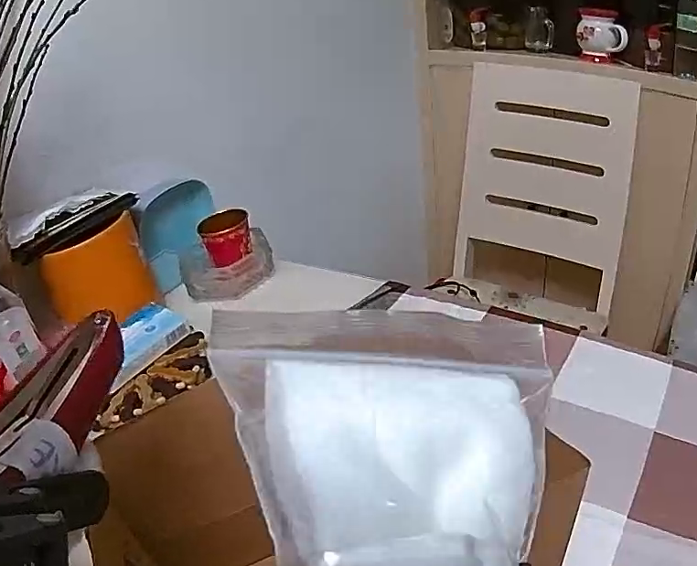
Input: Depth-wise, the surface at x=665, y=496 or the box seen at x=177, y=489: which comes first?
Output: box seen at x=177, y=489
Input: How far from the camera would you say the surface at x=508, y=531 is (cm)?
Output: 9.3
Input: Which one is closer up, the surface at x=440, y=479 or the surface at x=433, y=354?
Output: surface at x=440, y=479
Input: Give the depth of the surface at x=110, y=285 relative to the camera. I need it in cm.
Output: 62.6
